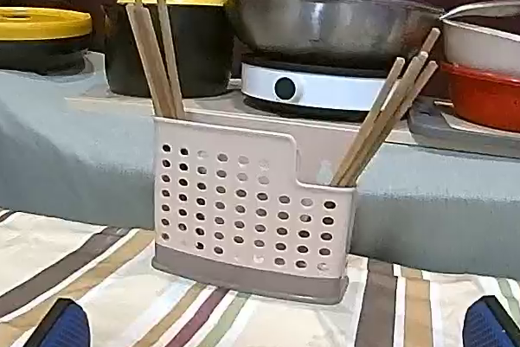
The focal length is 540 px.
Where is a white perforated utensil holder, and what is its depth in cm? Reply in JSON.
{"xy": [235, 216], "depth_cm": 46.3}
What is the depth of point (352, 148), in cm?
41.2
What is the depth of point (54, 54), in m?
0.864
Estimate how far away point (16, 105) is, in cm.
72.3
